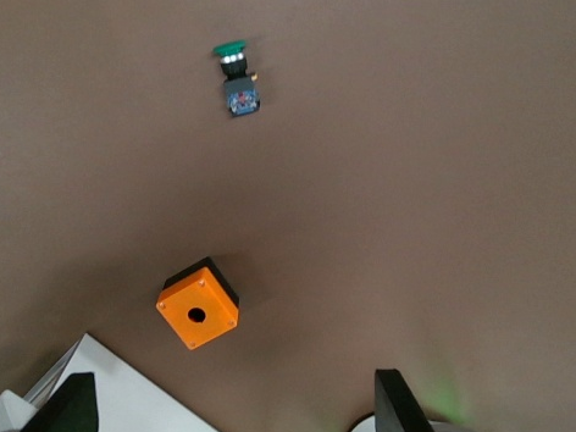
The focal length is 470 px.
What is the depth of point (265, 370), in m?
0.690
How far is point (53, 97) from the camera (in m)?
0.554
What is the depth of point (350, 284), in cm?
64.3
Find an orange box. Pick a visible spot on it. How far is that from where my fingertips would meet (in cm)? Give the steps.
Where the fingertips would meet: pixel (236, 378), depth ≈ 16.4 cm
Orange box: pixel (198, 302), depth ≈ 58.2 cm
Ahead = object depth - fingertip depth = 58.2 - 16.4 = 41.8 cm
Right of the fingertips ≈ -7.4 cm
Down from the fingertips ≈ 5.7 cm
Total distance = sqrt(ahead^2 + right^2 + down^2) = sqrt(41.8^2 + (-7.4)^2 + 5.7^2) = 42.8 cm
